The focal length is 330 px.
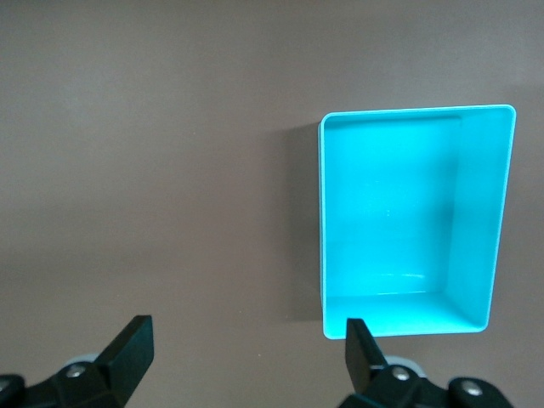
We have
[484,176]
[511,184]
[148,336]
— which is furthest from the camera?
[511,184]

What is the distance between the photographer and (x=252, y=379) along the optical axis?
2.025ft

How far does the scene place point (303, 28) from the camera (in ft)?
1.543

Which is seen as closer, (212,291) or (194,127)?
(194,127)

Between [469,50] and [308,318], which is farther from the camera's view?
[308,318]

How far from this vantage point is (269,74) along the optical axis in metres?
0.485

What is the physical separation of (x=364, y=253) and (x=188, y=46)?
0.425 metres

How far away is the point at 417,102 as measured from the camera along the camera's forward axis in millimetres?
495

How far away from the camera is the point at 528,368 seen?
61.1cm

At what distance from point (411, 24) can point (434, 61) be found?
0.208ft

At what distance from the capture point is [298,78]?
487 mm

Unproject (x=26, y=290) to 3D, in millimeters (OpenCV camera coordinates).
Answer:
(-433, 149, 570)

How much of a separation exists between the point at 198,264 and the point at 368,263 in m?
0.289

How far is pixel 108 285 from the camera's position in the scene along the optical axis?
569mm

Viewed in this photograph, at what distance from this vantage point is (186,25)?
469 mm

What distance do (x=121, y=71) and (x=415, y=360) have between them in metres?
0.702

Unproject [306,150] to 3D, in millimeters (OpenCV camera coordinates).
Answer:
(50, -86, 513)

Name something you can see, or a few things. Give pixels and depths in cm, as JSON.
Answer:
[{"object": "bin", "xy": [476, 221], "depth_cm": 47.8}]
